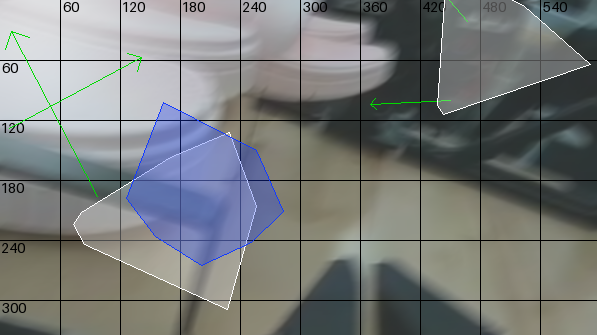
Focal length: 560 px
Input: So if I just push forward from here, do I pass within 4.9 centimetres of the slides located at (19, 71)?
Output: no
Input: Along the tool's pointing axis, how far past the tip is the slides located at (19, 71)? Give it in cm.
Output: about 5.5 centimetres
